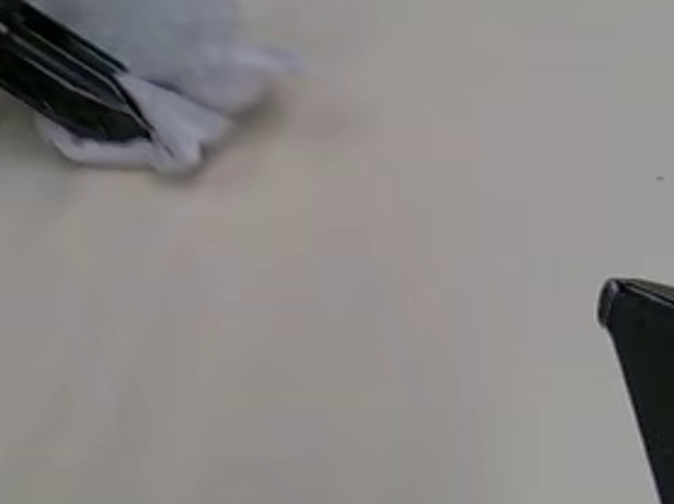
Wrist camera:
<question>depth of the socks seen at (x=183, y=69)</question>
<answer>14.5 inches</answer>
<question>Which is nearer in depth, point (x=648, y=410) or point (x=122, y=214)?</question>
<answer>Point (x=648, y=410)</answer>
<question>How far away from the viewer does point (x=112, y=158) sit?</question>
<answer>14.2 inches</answer>
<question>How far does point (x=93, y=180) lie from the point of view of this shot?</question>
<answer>14.7 inches</answer>
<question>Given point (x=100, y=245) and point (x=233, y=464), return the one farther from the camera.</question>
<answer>Point (x=100, y=245)</answer>
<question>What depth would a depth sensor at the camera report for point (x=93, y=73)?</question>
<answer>13.8 inches</answer>
